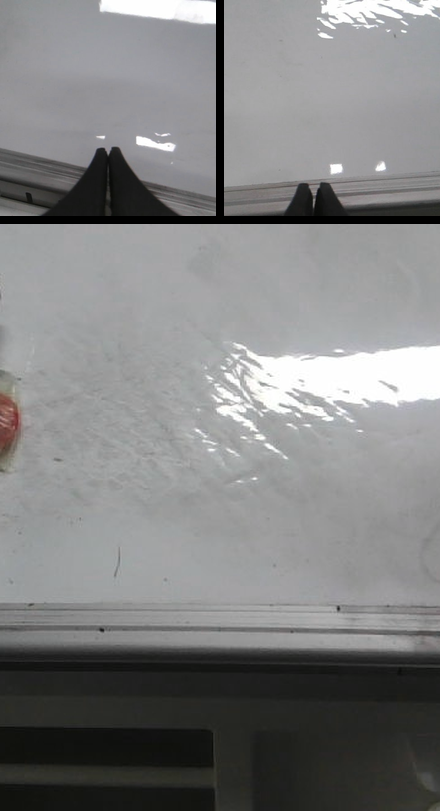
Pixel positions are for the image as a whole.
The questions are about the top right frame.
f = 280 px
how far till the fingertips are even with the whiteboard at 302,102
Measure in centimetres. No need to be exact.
Approximately 12 cm.
